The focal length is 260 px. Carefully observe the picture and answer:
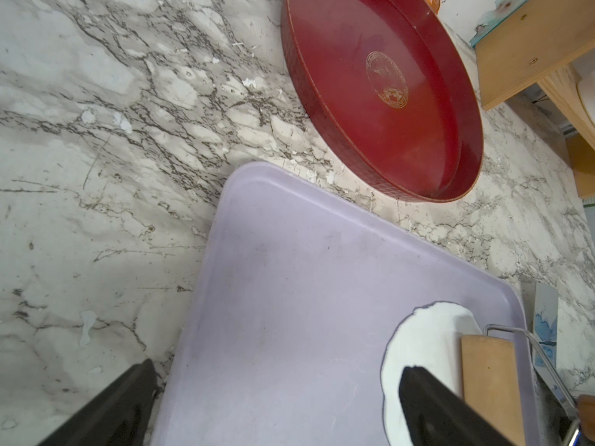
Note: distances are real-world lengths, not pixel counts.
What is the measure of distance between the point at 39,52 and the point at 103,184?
8.2cm

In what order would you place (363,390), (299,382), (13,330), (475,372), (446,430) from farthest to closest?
(475,372), (363,390), (299,382), (13,330), (446,430)

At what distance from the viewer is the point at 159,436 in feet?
0.419

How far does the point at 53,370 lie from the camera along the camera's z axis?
0.374 ft

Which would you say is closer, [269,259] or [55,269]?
[55,269]

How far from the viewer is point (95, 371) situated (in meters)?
0.122

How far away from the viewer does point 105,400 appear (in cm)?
7.0

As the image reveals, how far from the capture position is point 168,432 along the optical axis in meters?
0.130

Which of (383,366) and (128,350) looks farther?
(383,366)

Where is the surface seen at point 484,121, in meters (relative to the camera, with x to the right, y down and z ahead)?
(0.301, -0.153, 0.458)

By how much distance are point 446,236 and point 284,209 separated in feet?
0.698

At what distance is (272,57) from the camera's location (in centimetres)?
24.2

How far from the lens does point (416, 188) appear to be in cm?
29.8

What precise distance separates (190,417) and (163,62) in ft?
0.707

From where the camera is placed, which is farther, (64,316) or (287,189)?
(287,189)

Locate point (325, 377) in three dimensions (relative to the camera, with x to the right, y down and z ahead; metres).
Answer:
(0.019, 0.103, 0.187)

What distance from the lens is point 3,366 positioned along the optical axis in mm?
106

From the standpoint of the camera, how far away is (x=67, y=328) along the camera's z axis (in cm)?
12.1

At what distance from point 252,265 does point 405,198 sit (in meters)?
0.178

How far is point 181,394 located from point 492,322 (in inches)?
13.19

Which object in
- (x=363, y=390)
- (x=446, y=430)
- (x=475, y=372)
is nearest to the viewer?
(x=446, y=430)

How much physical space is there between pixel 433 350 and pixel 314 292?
0.447 feet

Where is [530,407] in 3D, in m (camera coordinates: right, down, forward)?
(0.252, 0.189, 0.305)
